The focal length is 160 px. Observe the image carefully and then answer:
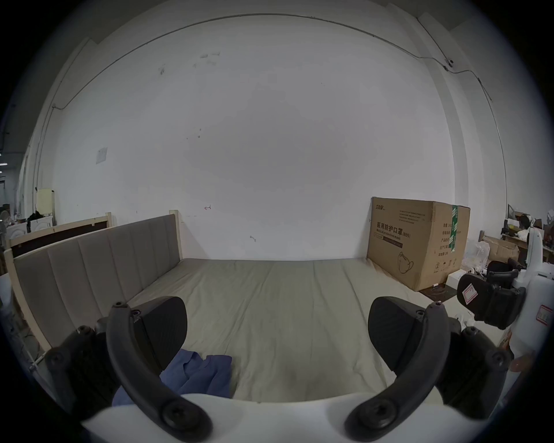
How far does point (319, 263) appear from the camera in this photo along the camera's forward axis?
1127mm

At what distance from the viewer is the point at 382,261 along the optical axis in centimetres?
100.9

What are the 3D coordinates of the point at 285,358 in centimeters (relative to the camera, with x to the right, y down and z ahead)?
(2.3, 40.5, 37.6)

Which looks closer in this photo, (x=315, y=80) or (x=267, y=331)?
(x=267, y=331)

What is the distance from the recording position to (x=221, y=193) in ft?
3.66

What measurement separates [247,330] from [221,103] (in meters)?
1.44

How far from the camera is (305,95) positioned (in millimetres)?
1014

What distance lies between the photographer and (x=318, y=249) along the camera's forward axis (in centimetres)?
120.6

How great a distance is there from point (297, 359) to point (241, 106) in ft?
4.81

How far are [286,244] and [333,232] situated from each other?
1.210ft

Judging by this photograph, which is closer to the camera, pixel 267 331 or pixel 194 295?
pixel 267 331

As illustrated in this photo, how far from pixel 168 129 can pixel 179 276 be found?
1142 millimetres

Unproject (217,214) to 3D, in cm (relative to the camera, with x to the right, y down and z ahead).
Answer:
(-43.3, -5.7, 113.6)

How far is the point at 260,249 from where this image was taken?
1187 mm

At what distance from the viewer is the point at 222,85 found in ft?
3.20

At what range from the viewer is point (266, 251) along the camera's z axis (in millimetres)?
1191

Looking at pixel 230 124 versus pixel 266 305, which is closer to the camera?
pixel 266 305

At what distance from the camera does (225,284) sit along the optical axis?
0.82m

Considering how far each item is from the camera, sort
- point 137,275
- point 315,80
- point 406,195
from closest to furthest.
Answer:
point 137,275, point 315,80, point 406,195

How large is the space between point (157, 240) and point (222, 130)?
0.88 meters

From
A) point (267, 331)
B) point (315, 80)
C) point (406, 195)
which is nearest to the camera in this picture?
point (267, 331)

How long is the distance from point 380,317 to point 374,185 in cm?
133.7

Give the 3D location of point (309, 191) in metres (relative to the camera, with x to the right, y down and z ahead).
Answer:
(0.226, -0.220, 1.139)
